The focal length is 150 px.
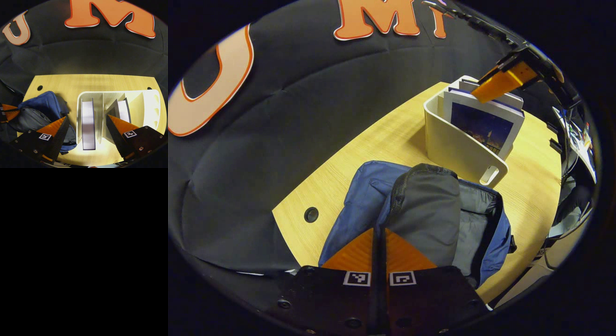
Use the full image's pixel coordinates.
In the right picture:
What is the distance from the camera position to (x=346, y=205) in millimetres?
278

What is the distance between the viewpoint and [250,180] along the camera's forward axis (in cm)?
26.4

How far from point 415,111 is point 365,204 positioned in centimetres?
48.6

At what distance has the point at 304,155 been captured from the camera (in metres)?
0.390

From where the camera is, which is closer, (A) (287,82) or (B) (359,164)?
(A) (287,82)

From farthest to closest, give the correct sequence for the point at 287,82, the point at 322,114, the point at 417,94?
the point at 417,94
the point at 322,114
the point at 287,82

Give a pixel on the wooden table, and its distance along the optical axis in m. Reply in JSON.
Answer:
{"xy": [361, 154], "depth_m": 0.489}

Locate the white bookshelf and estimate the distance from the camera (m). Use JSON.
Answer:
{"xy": [456, 149], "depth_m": 0.331}

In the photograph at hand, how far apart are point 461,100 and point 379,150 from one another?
319mm

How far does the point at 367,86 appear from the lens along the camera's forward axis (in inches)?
15.75

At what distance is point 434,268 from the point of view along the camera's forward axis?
6.9 cm

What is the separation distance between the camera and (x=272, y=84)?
181 millimetres

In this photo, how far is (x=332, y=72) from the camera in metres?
0.274

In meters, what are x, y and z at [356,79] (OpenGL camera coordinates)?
(-0.091, 0.287, -0.347)

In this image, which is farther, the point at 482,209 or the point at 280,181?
the point at 280,181

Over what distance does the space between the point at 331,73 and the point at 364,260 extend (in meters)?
0.407

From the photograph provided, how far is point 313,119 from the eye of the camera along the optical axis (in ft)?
1.109

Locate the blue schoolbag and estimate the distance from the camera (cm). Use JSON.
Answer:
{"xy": [361, 205], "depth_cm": 28.3}

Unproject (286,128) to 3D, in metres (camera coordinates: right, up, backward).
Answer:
(-0.254, 0.111, -0.287)

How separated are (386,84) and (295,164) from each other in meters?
0.435
